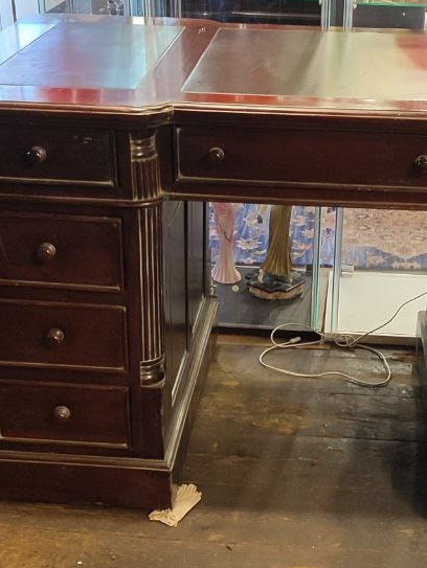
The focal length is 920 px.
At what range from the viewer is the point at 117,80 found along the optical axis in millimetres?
1716

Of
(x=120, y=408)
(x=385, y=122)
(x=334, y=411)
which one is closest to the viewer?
(x=385, y=122)

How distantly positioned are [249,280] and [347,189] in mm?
1053

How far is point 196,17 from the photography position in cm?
234

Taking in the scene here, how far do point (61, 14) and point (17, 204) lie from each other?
2.44 ft

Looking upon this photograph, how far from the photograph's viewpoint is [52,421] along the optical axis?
1879mm

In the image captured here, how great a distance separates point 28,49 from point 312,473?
1068 millimetres

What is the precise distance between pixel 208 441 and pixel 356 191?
2.49ft

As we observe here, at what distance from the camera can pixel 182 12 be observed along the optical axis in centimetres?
237

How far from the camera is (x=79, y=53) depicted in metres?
1.89

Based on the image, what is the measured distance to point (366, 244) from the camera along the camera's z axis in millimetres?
2706

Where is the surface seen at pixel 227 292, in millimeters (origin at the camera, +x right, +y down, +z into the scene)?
(43, 25, 2668)

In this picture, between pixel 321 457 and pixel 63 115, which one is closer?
pixel 63 115

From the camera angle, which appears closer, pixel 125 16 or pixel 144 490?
pixel 144 490

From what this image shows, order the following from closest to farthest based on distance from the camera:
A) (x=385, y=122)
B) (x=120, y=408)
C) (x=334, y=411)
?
(x=385, y=122)
(x=120, y=408)
(x=334, y=411)

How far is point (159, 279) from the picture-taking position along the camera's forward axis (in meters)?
1.77

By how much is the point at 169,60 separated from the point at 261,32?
30cm

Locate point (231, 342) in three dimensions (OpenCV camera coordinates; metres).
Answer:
(0.05, 0.16, 2.54)

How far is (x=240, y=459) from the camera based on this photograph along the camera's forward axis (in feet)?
6.74

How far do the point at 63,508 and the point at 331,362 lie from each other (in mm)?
835

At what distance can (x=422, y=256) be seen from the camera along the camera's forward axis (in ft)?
8.81

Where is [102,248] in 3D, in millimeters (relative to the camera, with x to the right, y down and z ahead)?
(-203, -65, 1722)

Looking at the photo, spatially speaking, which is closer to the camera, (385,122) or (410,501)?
(385,122)
